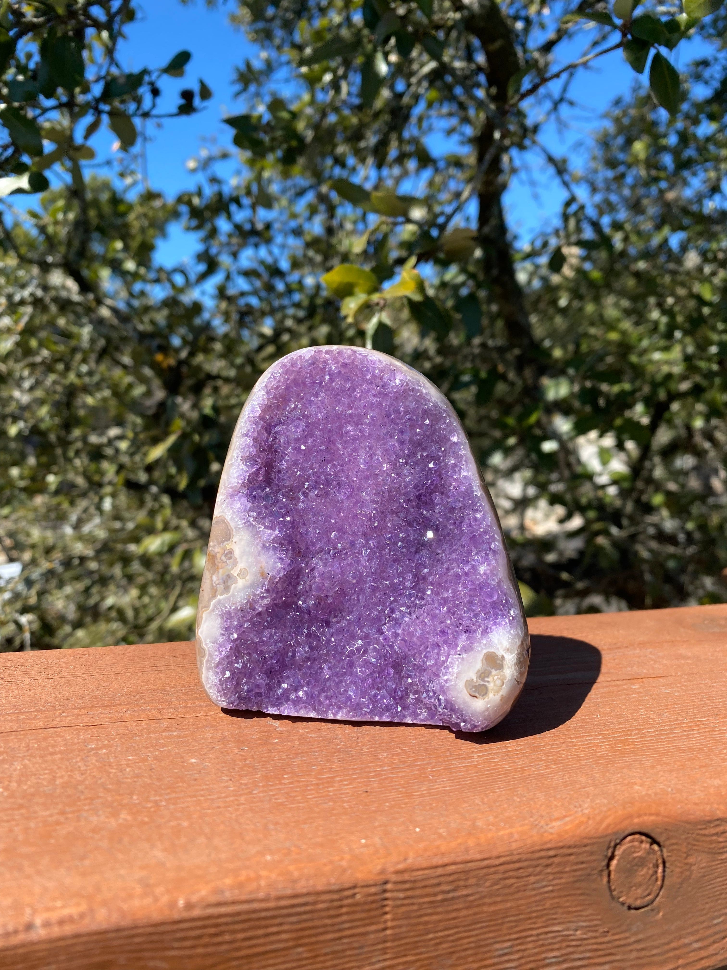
[request] How far does the camera sit from the point at (147, 812)? No need to be exact.
[reply] The point at (147, 812) sits about 399 mm away.
[request] depth from camera for the point at (67, 826)
No need to be exact.
[reply] Roughly 390 mm.
[request] From the camera's point of view, is the point at (313, 586) or the twig @ (565, 70) farther away?
[reply] I'd go with the twig @ (565, 70).
[request] does the sunlit leaf @ (665, 83) exceed 320 mm in distance from the camera
True or false?
[reply] True.
[request] Guess how far the point at (370, 728) is from the lens. No need to be exact.
[reply] I'd estimate 483 mm.
[request] Based on this photo, what's the distance between the sunlit leaf @ (665, 83) and the point at (370, 728)? No need to be exact.
[reply] ~403 mm
